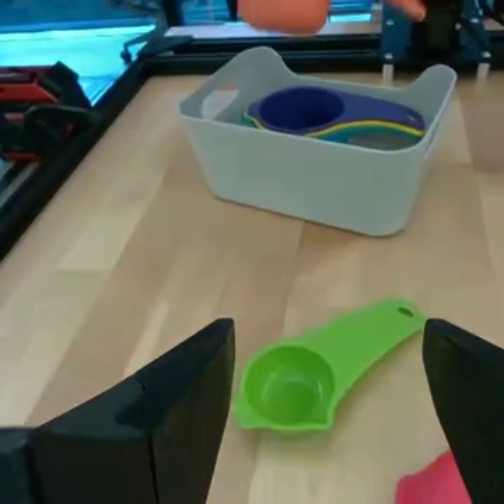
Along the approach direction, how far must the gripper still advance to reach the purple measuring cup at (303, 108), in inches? 12.2in along the approach axis.
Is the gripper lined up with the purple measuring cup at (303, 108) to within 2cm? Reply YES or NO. NO
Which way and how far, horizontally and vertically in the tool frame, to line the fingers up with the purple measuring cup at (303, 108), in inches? Shift 0.1in right and 1.7in up.
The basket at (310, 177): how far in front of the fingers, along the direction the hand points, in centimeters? The basket at (310, 177): 23.0cm.
